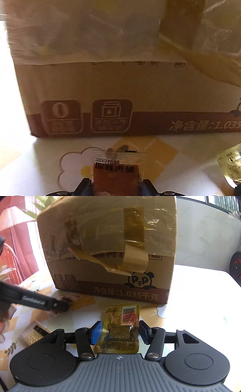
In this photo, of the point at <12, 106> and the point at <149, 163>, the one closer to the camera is the point at <149, 163>.
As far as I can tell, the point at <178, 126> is 217 millimetres from the camera.
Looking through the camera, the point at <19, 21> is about 127 millimetres away.
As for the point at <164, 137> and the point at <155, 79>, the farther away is the point at <164, 137>.
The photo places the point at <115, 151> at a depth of 208 millimetres.
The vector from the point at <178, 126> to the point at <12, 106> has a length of 199 millimetres.
